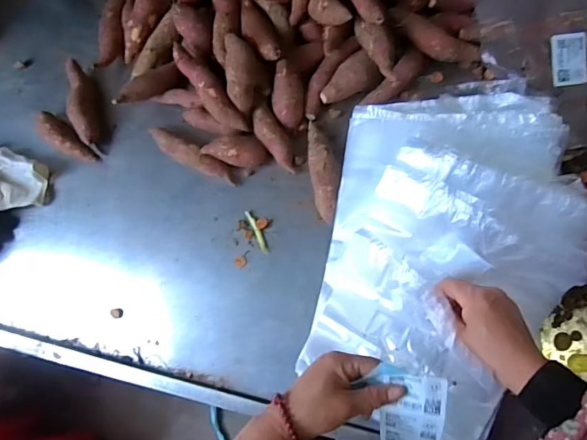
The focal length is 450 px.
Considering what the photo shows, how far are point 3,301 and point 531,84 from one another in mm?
761

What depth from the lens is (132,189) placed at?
0.64 m

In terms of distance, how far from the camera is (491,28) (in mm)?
539

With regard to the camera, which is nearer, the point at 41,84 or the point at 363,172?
the point at 363,172

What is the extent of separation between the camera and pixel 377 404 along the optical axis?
0.41 m

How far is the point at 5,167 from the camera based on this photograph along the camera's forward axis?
64.8 centimetres

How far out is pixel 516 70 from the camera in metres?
0.54

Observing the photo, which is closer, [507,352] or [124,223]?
[507,352]

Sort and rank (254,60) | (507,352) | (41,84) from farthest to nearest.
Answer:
(41,84), (254,60), (507,352)

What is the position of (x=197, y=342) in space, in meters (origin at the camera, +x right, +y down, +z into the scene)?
(-0.123, 0.159, 0.589)

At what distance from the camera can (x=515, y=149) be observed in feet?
1.58

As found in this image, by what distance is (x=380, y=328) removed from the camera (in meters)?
0.55

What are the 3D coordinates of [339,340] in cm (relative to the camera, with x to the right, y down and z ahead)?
(5.7, 14.8, 54.5)

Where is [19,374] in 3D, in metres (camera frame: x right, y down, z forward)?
(-0.782, 0.443, 1.330)

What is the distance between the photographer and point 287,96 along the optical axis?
1.918 ft

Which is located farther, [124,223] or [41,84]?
[41,84]

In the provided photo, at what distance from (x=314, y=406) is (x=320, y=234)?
242mm

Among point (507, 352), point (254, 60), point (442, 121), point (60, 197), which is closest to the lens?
point (507, 352)

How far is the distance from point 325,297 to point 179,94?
0.34 m

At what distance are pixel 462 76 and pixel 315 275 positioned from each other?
328 millimetres

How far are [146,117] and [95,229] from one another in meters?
0.17

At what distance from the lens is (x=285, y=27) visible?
2.040ft

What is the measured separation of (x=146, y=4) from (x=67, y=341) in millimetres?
468
